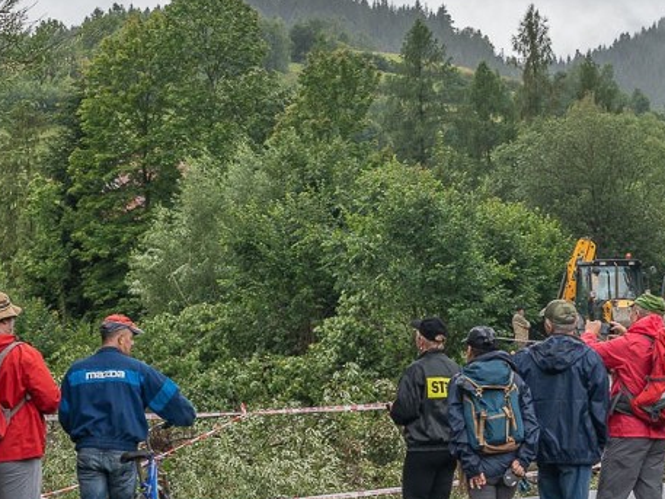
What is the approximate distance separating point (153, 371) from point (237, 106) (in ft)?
208

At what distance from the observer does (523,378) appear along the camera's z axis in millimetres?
10334

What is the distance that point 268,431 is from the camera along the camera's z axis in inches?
1011

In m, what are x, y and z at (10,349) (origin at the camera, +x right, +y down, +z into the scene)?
(-2.10, 0.66, 10.43)

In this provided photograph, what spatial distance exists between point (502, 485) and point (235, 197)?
44.1 m

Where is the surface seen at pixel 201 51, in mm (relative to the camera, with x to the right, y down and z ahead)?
(-6070, -9174, 74322)

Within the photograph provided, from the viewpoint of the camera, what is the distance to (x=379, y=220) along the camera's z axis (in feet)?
132

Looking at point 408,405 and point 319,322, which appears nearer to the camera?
point 408,405

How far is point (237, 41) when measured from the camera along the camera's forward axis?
75746 mm

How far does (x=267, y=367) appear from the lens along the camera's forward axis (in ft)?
123

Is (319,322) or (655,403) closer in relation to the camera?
(655,403)

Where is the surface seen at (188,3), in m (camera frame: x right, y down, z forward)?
(-6.78, -11.58, 75.61)

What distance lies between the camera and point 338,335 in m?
37.1

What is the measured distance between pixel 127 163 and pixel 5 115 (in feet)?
170

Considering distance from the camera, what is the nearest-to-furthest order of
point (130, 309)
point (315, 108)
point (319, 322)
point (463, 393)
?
point (463, 393), point (319, 322), point (130, 309), point (315, 108)

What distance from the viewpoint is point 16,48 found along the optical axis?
657 inches

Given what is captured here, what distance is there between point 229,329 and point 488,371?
1312 inches

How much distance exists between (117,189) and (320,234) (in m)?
27.9

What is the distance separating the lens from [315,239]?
4202cm

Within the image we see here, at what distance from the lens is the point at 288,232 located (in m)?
43.2

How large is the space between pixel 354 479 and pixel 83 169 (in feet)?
149

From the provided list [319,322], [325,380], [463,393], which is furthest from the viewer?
[319,322]

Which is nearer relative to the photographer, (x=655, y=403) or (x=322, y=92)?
(x=655, y=403)
